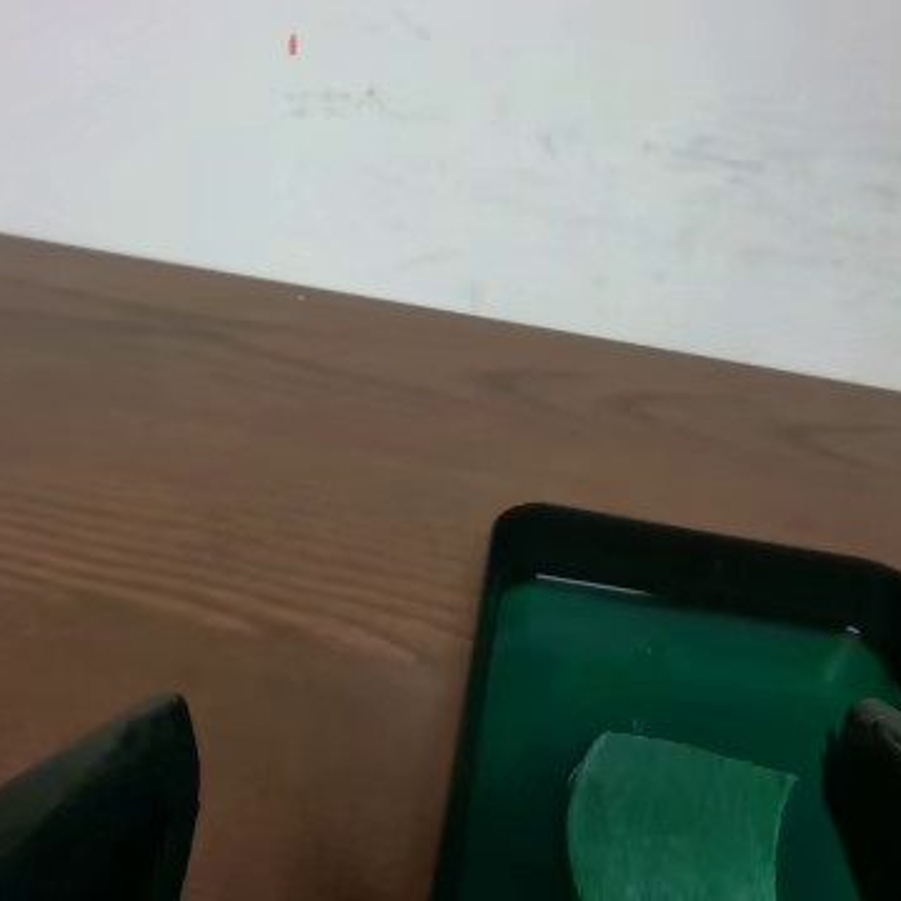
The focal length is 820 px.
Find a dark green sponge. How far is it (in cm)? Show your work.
Location: (674, 809)
Edges: (569, 811), (776, 845)
Apparent size = sqrt((776 - 569)^2 + (845 - 811)^2) = 210 px
Physical size ≈ 6.3 cm
Depth = focal length * physical size / apparent size = 820 * 6.3 / 210 = 24.6 cm
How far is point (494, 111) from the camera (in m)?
0.539
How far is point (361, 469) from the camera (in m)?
0.425
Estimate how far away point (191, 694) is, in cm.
29.1
